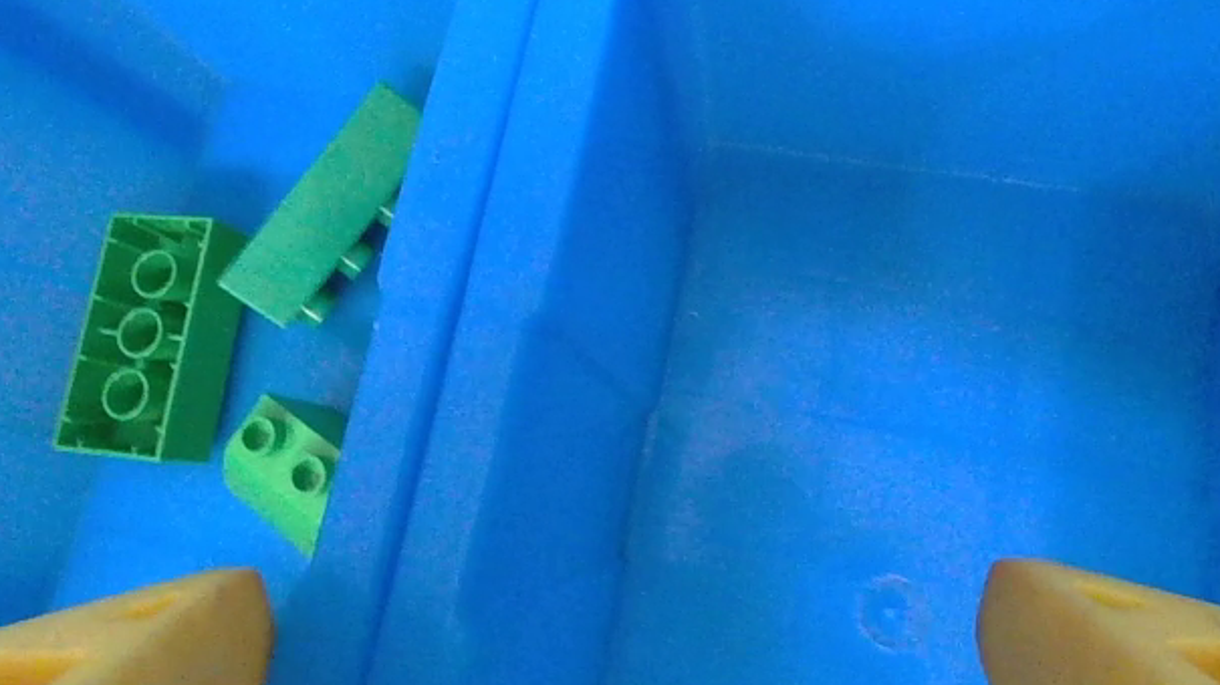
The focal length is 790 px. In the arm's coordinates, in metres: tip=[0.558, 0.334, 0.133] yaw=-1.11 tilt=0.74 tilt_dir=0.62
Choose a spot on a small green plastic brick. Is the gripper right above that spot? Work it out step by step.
Small green plastic brick: pixel (148, 375)
Spot straight below the gripper: (688, 570)
Gap right in the picture ≈ -0.135 m
Gap up in the picture ≈ 0.049 m
Picture right, in the arm's axes = (cos(yaw), sin(yaw)) = (cos(-1.11), sin(-1.11)) = (0.445, -0.896)
Picture up, in the arm's axes = (-sin(yaw), cos(yaw)) = (0.896, 0.445)
Move = gap right × picture right + gap up × picture up = -0.135 × (0.445, -0.896) + 0.049 × (0.896, 0.445) = (-0.016, 0.143) m
New position = tip + move = (0.558, 0.334) + (-0.016, 0.143) = (0.542, 0.477) m
Length of the move = √((-0.016)² + 0.143²) = 0.144 m
Lined up (within 0.02 m)? 0.144 ≥ 0.02, so no
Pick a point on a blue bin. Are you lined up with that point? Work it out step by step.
Blue bin: pixel (821, 283)
Spot straight below the gripper: (688, 570)
Gap right in the picture ≈ 0.036 m
Gap up in the picture ≈ 0.069 m
Picture right, in the arm's axes = (cos(yaw), sin(yaw)) = (cos(-1.11), sin(-1.11)) = (0.445, -0.896)
Picture up, in the arm's axes = (-sin(yaw), cos(yaw)) = (0.896, 0.445)
Move = gap right × picture right + gap up × picture up = 0.036 × (0.445, -0.896) + 0.069 × (0.896, 0.445) = (0.078, -0.002) m
New position = tip + move = (0.558, 0.334) + (0.078, -0.002) = (0.636, 0.332) m
Length of the move = √(0.078² + (-0.002)²) = 0.078 m
Lined up (within 0.02 m)? 0.078 ≥ 0.02, so no
